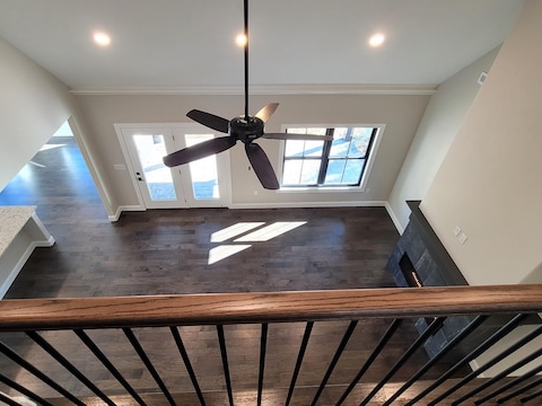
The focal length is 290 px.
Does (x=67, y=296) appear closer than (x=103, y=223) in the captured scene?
Yes

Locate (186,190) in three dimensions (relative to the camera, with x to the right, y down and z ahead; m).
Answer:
(-1.59, -0.24, 5.35)

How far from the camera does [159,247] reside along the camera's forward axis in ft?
15.5

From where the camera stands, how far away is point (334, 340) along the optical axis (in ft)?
11.8

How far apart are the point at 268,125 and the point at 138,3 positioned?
248 centimetres

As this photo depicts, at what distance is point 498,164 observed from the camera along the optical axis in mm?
2735

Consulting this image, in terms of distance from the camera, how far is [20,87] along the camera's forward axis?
2950 mm

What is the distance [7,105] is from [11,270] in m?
2.56

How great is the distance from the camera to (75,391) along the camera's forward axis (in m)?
2.97

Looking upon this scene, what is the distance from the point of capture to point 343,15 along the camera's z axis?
8.74ft

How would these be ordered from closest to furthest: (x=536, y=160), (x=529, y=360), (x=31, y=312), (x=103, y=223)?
(x=31, y=312), (x=529, y=360), (x=536, y=160), (x=103, y=223)

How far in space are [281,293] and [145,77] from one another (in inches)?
154

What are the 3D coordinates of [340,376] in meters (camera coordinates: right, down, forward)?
(0.76, 1.92, 3.25)

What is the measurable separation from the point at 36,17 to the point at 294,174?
4.08 m

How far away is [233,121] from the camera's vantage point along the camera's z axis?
1875 mm

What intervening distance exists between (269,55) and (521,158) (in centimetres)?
261

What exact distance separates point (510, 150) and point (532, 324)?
5.27ft

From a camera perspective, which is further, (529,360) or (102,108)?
(102,108)

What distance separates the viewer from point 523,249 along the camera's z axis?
2.49m

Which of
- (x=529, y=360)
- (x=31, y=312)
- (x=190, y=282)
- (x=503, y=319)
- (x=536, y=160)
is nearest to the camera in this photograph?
(x=31, y=312)

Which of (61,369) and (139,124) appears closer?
(61,369)

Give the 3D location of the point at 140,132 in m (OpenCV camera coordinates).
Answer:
(-2.09, -1.13, 4.53)

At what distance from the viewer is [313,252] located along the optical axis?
15.8 ft
